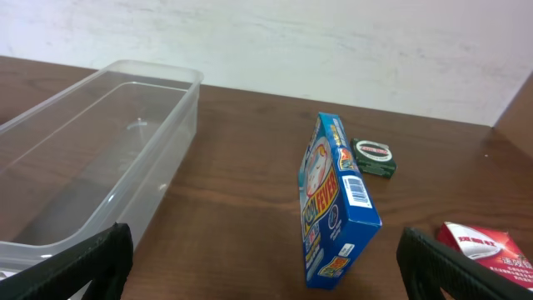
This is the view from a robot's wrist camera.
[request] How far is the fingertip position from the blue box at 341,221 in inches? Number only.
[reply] 5.2
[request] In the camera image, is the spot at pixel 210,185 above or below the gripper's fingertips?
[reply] above
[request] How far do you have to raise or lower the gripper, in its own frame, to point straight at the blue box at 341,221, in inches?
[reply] down 2.7
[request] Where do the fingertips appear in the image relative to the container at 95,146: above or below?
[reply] below
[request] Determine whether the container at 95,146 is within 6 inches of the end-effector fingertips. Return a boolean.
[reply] false
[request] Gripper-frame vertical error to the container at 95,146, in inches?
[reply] down 2.9
